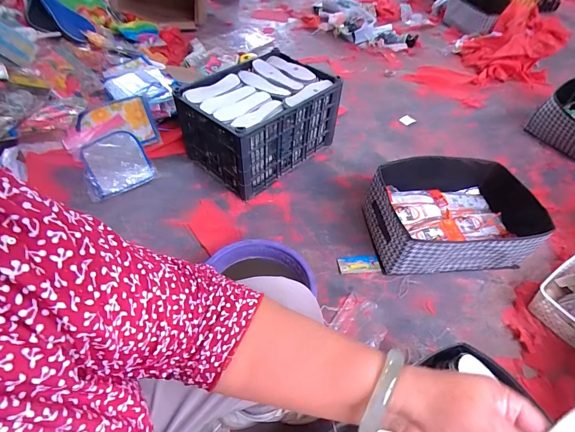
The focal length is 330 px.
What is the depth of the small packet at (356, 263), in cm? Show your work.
Endpoints: (338, 266), (379, 263)
Actual size ≈ 12.3 cm
Size in the image = √((379 − 338)² + (266 − 263)²) = 41 px
Distance from the camera = focal length × actual size ÷ size in the image = 330 × 12.3 ÷ 41 = 99.0 cm
